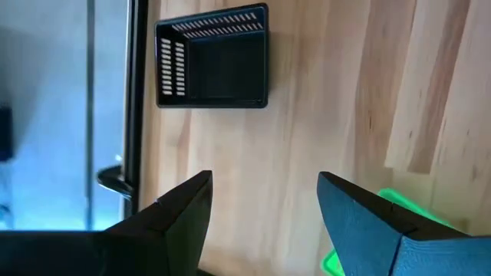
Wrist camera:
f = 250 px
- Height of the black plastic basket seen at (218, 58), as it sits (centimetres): 5.1
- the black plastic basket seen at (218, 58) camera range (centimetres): 35.3
